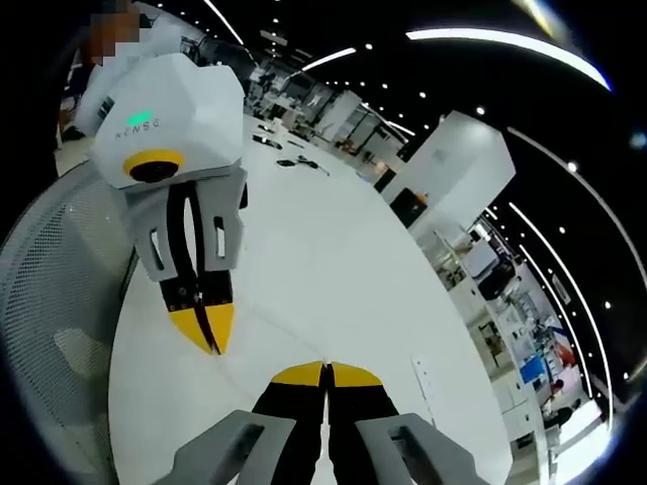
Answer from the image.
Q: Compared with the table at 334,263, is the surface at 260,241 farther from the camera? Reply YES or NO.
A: NO
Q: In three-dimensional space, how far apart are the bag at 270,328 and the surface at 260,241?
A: 190 millimetres
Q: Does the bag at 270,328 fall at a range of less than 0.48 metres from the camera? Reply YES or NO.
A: YES
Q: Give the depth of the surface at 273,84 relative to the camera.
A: 3873 millimetres
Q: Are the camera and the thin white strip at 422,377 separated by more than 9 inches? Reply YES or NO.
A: YES
